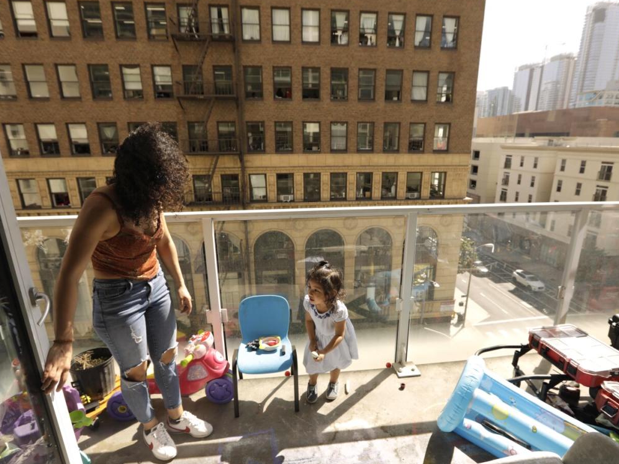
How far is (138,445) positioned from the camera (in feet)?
7.33

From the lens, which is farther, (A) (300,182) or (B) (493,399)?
(A) (300,182)

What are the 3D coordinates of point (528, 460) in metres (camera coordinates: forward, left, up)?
(1.37, -0.87, -0.91)

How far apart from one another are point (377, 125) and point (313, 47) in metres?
5.59

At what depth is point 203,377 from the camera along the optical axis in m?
2.64

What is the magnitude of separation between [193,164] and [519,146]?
34.7 metres

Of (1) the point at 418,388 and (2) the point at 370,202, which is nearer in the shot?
(1) the point at 418,388

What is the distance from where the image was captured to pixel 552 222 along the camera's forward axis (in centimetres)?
291

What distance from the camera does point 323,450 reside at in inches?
85.5

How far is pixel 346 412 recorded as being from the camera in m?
2.47

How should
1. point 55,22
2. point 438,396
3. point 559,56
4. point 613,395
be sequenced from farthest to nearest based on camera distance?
point 559,56
point 55,22
point 438,396
point 613,395

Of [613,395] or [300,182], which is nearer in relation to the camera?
[613,395]

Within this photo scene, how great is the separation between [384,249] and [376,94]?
65.4ft

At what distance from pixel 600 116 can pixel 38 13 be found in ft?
176

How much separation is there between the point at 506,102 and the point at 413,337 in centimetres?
7205

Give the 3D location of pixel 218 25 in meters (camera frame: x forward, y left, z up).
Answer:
(19.34, 4.77, 10.95)

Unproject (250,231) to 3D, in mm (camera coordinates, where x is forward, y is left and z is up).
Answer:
(2718, 442, 1)

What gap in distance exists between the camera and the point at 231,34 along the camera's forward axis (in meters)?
18.9

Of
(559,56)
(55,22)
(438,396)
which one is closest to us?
(438,396)

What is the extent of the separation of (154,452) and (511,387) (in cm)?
223

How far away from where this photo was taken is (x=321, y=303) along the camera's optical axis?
2.40 meters

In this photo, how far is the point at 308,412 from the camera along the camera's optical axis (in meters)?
2.48

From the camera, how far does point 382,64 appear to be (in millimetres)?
20358
